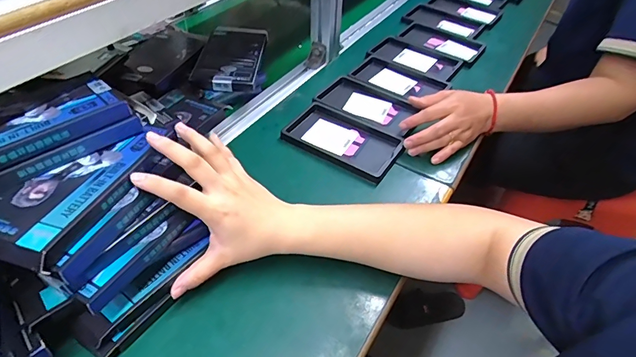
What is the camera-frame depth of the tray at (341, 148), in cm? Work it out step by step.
Edge pixels: (295, 118), (392, 165)
Actual span across the view ≈ 15.8 cm
Span in pixels = √((392 - 295)² + (165 - 118)²) = 108 px
Focal length ≈ 400 px
Distance from the camera = focal length · actual span / span in pixels = 400 · 15.8 / 108 = 58.5 cm
